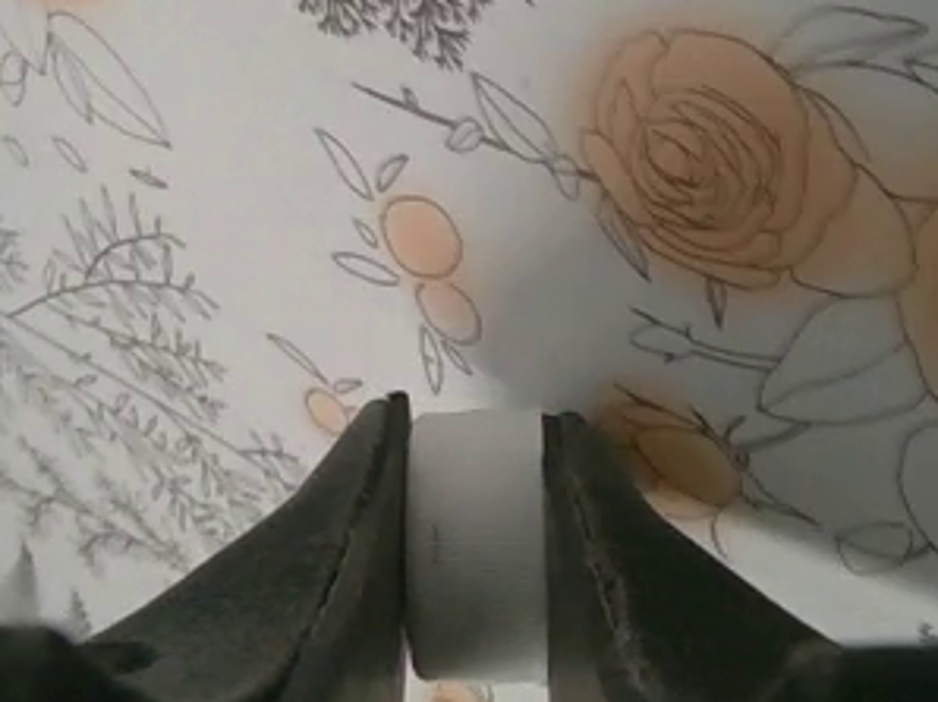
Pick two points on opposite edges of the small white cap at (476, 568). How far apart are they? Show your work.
Real size ~ 2.9 cm
Edge pixels: (476, 413), (476, 681)
Size in the image = 681 - 413 = 268 px
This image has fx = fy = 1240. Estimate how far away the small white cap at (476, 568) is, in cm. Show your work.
Distance = focal length * real size / size in the image = 1240 * 2.9 / 268 = 13.4 cm
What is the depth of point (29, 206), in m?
0.207
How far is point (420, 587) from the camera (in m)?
0.129
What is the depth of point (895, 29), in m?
0.101
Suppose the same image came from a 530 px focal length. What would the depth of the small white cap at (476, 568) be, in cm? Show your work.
Distance = focal length * real size / size in the image = 530 * 2.9 / 268 = 5.7 cm
